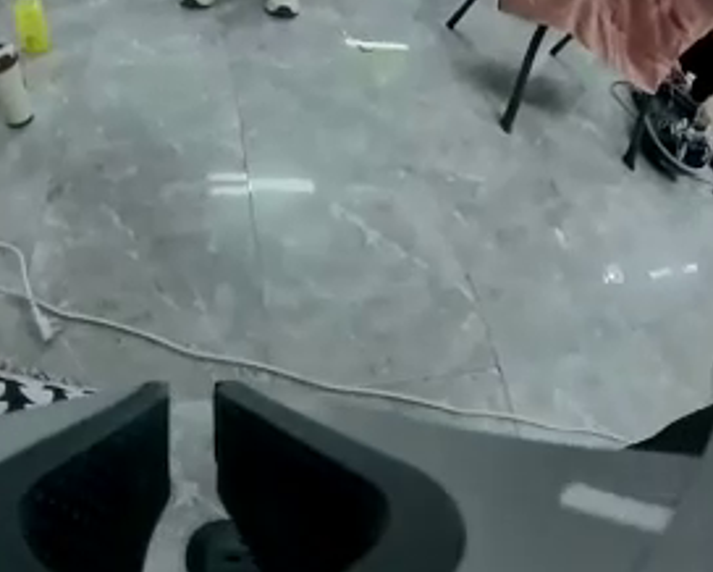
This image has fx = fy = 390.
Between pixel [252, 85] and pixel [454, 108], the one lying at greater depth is pixel [454, 108].
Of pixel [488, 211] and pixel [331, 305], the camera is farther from pixel [488, 211].
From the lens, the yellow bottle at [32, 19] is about 64 cm away.
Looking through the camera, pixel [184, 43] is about 92 cm away.
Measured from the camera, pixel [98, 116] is 70 cm away.
